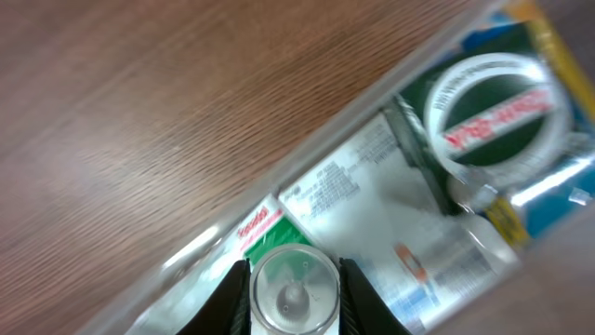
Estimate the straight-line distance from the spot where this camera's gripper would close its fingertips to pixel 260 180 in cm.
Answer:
11.2

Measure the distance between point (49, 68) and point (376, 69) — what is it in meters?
0.22

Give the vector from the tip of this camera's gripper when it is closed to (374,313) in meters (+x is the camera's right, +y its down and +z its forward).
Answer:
(0.017, -0.004, -0.033)

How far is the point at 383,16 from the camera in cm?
18.4

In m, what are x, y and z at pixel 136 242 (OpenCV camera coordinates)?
(-0.116, 0.053, 0.214)

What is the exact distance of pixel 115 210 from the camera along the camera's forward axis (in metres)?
0.21

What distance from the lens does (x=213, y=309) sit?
0.209 feet

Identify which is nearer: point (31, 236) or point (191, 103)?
point (191, 103)

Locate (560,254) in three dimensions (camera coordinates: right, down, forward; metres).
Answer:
(0.172, 0.057, 0.197)

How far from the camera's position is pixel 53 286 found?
223 millimetres

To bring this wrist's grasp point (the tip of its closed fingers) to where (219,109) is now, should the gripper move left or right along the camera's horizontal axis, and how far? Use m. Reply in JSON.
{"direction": "left", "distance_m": 0.051}

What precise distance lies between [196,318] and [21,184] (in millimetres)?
236

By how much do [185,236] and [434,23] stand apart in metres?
0.21

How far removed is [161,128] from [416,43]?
0.569ft

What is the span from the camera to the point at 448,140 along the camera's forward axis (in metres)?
0.14

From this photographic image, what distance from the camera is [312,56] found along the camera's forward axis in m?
0.19

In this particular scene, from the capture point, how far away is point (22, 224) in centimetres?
21.8

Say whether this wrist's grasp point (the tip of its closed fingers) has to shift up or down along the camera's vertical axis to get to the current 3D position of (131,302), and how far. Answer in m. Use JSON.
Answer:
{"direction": "down", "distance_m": 0.066}

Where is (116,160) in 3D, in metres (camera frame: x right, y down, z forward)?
(-0.126, -0.005, 0.207)

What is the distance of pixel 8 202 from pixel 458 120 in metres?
0.30

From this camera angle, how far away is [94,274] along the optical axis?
0.22m

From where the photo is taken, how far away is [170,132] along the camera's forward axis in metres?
0.20

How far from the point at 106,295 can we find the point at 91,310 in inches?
0.71

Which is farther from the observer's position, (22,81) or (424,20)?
(22,81)
